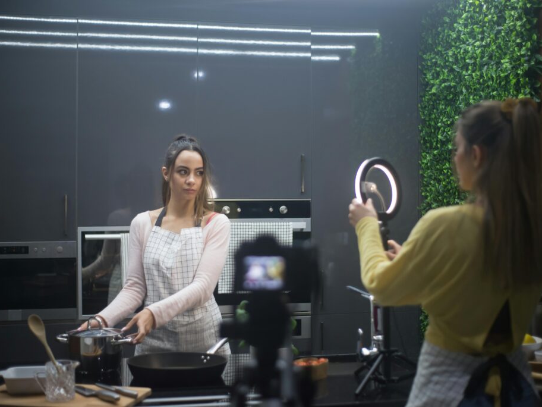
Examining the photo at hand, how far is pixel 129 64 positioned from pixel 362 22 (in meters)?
1.32

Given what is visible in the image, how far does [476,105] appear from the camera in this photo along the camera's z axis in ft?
4.46

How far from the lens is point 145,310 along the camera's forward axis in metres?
1.93

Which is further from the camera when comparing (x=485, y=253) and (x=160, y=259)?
(x=160, y=259)

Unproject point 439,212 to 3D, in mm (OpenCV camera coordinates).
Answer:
(342, 19, 1284)

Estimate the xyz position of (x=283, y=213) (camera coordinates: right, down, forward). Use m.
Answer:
(0.07, 0.06, 3.41)

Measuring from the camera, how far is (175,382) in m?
1.68

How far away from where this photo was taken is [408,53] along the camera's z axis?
3631mm

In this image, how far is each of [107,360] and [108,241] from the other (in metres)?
1.53

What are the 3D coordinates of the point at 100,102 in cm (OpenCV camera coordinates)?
(-88, -52, 326)

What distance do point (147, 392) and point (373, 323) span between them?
632 mm

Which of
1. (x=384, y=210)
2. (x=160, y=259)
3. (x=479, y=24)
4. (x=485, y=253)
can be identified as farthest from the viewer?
(x=479, y=24)

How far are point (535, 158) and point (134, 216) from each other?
2313 mm

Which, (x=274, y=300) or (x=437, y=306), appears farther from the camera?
(x=437, y=306)

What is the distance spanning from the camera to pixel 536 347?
76.0 inches

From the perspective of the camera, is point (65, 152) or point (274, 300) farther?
point (65, 152)

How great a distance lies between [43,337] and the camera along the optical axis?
5.11ft

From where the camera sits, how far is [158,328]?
2222mm

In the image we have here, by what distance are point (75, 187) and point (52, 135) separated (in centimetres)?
28

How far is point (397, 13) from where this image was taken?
3.62 metres

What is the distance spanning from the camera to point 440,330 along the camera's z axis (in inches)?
52.1

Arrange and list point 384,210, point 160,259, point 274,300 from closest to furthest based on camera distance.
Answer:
point 274,300
point 384,210
point 160,259

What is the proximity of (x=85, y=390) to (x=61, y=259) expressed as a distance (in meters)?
1.75
